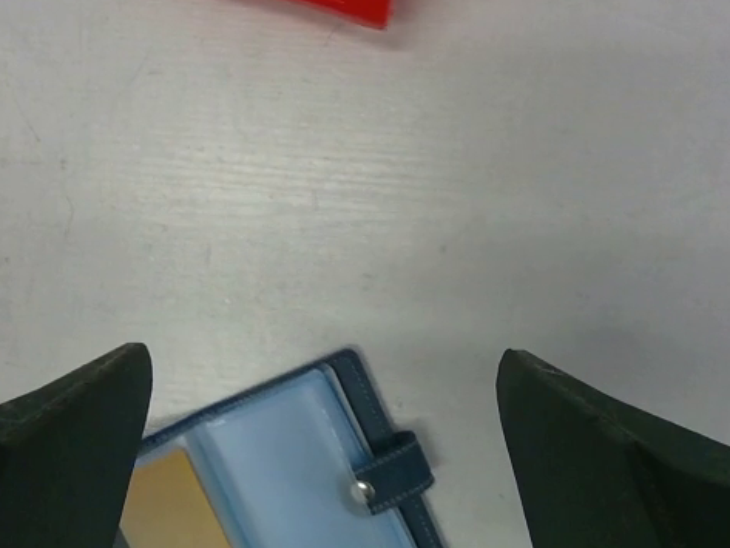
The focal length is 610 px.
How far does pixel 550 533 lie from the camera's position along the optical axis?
11.5cm

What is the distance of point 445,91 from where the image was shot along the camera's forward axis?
0.252 m

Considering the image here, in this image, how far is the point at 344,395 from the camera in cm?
25.7

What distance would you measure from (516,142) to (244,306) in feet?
0.439

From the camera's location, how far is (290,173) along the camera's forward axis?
10.24 inches

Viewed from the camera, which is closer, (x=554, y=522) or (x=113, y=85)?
(x=554, y=522)

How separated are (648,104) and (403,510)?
193 millimetres

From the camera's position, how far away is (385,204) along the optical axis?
0.845 ft

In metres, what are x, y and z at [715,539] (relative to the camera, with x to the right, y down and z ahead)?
(0.038, 0.029, 0.067)

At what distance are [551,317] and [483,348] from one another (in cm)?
3.0

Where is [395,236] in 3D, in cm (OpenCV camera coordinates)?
(1.3, -1.6, 25.8)

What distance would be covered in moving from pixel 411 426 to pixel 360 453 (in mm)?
25

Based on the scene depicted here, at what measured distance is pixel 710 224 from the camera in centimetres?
24.6

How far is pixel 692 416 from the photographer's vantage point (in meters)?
0.252

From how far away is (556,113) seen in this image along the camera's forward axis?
248 mm

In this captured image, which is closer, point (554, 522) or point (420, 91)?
point (554, 522)

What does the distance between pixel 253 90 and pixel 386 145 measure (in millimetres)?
62

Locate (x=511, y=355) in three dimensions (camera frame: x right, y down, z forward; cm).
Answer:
(3.3, 1.9, 14.0)

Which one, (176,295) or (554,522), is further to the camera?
(176,295)

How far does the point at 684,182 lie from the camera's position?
0.246 metres

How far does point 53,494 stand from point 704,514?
0.092 meters
